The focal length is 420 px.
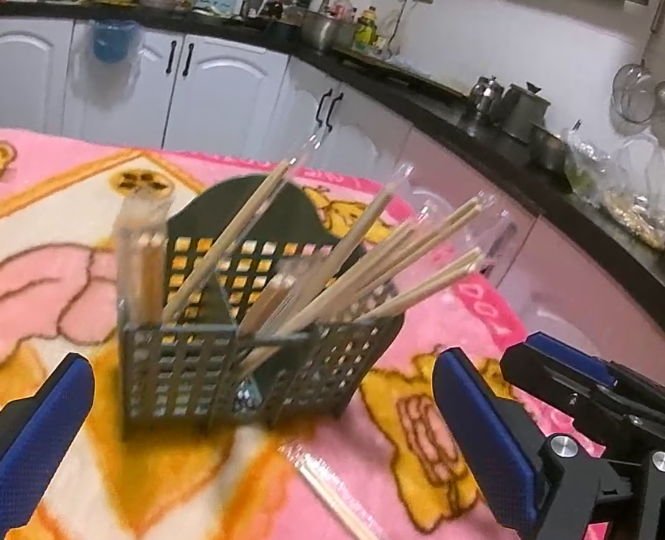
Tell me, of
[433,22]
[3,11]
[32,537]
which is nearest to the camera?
[32,537]

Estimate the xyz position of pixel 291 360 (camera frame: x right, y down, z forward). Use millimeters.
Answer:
(-25, 57, 260)

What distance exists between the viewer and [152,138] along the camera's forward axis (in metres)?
1.434

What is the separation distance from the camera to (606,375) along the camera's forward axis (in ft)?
0.630

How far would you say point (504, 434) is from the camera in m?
0.083

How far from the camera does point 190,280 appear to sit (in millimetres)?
255

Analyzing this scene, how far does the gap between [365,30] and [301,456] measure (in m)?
1.870

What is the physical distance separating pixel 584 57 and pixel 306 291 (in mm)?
1246

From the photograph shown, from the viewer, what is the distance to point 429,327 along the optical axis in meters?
0.474

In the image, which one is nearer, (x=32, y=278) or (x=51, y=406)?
(x=51, y=406)

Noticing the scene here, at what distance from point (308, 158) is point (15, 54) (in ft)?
3.661

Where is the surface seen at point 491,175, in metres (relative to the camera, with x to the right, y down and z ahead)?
(0.280, -0.158, 0.677)

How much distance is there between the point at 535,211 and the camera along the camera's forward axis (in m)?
0.608

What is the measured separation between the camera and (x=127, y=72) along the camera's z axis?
1233mm

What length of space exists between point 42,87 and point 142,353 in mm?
1469

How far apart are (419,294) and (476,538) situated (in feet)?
0.678

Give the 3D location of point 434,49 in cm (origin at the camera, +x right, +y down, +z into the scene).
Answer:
(46.0, -90.1, 154.1)

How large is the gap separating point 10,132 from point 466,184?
31.05 inches

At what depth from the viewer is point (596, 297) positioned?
50.9cm

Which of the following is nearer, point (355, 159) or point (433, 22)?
point (355, 159)

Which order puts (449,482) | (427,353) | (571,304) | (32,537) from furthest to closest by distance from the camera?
(571,304)
(427,353)
(449,482)
(32,537)

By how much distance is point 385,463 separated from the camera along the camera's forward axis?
0.303m

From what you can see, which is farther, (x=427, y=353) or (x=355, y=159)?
(x=355, y=159)
